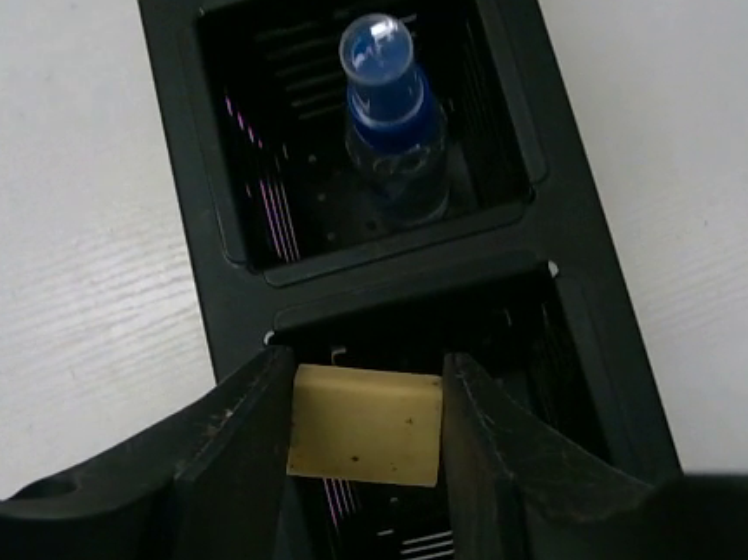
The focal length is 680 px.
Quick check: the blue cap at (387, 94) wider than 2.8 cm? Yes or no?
No
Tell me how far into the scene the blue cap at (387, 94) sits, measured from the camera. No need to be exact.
The distance from the camera to the blue cap at (387, 94) is 16 cm.
